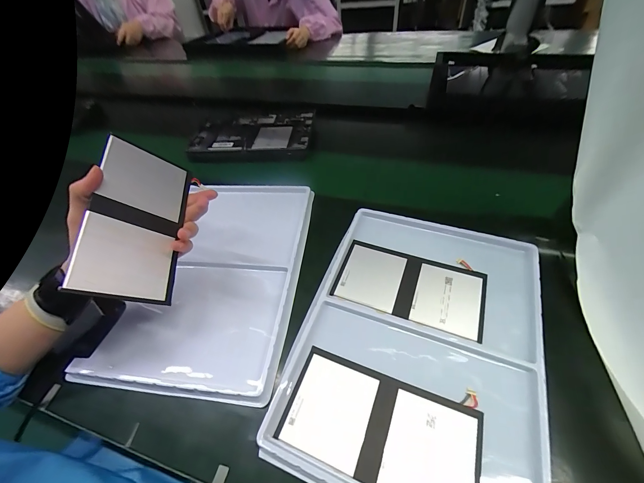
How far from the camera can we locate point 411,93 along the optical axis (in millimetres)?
816

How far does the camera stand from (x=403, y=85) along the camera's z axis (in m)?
0.782

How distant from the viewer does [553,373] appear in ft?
1.067

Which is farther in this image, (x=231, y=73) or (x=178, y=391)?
(x=231, y=73)

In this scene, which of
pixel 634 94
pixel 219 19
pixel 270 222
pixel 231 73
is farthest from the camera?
pixel 219 19

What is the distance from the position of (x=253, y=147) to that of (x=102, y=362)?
42.9 centimetres

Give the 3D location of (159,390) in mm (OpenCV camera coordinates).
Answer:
(-171, 157, 301)

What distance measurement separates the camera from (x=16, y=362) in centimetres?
30.9

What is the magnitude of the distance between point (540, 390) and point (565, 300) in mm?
126

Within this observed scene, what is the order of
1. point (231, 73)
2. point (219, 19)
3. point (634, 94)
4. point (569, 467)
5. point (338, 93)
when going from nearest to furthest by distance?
point (634, 94) → point (569, 467) → point (338, 93) → point (231, 73) → point (219, 19)

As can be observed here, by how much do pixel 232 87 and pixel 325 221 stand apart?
0.915 metres

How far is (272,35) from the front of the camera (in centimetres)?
119.4

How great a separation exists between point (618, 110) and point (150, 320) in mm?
516

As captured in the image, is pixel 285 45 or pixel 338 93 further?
pixel 285 45

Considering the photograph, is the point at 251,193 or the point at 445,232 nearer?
the point at 445,232

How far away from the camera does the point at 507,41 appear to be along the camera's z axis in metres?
0.793

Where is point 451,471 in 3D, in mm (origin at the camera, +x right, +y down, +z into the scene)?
(108, 192, 239)

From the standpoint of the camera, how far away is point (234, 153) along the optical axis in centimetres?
58.6

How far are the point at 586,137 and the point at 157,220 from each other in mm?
429

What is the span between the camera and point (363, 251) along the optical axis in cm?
39.6

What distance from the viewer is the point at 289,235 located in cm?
41.7

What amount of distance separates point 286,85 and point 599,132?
2.836 ft

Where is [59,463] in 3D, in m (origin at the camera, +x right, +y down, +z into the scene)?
(-0.226, 0.192, 0.247)
